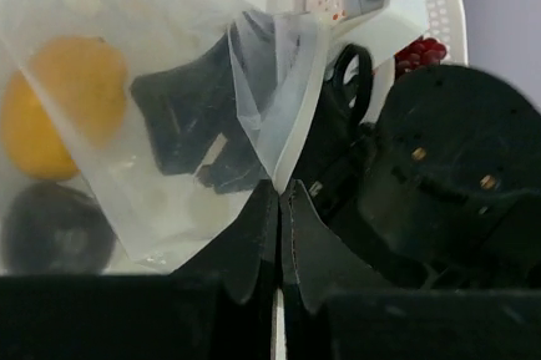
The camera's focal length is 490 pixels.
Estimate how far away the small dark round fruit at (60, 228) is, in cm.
30.9
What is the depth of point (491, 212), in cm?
15.0
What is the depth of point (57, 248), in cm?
31.7
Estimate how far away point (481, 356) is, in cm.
3.1
